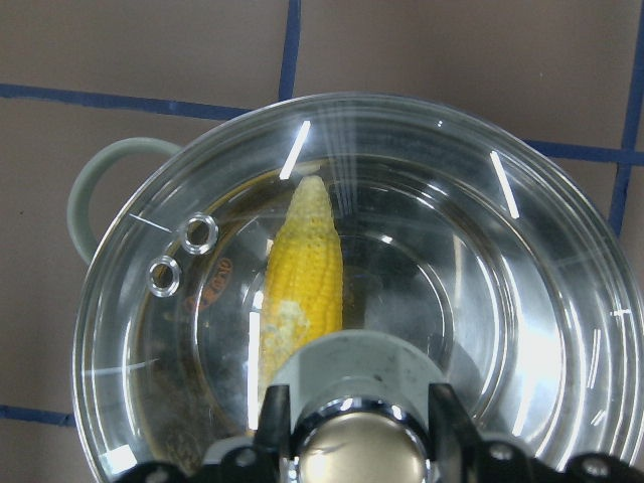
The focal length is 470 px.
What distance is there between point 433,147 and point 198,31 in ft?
0.69

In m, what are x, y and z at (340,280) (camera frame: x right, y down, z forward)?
(0.009, 0.021, 0.257)

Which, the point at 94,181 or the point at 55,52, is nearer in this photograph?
the point at 94,181

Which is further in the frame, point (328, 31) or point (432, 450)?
point (328, 31)

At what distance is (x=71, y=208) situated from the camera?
218 millimetres

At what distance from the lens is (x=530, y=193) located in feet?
0.68

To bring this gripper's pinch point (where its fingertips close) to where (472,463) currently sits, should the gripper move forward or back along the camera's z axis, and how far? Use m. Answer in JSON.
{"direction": "back", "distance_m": 0.047}

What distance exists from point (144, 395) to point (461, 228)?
18.6 cm

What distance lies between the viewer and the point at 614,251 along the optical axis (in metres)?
0.20

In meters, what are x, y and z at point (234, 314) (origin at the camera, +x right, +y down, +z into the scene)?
(-0.051, 0.042, 0.267)

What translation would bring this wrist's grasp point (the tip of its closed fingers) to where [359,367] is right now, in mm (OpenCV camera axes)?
(1, -13, 7)

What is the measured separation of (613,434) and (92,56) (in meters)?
0.38

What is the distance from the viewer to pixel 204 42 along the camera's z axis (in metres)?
0.33

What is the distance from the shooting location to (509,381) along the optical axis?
0.26m

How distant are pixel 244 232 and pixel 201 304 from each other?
4.7cm

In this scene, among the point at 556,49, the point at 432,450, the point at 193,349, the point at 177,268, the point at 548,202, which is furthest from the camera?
the point at 556,49

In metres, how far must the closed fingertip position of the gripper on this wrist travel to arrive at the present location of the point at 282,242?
0.11

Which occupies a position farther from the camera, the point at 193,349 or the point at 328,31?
the point at 328,31

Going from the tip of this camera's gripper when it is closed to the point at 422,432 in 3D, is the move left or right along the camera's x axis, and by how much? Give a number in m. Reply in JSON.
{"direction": "right", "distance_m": 0.019}

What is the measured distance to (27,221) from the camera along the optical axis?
1.119 feet

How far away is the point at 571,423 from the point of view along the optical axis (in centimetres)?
21.6

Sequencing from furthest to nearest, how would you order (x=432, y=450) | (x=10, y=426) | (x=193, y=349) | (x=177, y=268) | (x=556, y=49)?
1. (x=10, y=426)
2. (x=556, y=49)
3. (x=193, y=349)
4. (x=177, y=268)
5. (x=432, y=450)

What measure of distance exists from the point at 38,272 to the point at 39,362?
0.224ft

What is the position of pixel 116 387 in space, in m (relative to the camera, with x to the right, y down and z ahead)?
(-0.096, 0.068, 0.216)

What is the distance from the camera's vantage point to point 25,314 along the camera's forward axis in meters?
0.35

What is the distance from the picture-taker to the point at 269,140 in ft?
0.69

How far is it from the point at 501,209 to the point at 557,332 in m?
0.06
